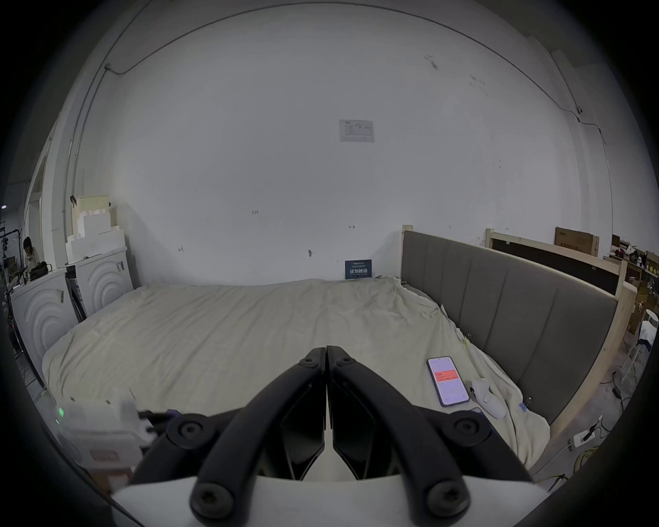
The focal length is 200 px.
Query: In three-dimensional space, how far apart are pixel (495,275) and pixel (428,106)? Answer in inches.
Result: 53.3 inches.
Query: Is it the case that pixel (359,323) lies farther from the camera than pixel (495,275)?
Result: Yes.
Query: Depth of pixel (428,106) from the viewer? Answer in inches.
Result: 39.4 inches.
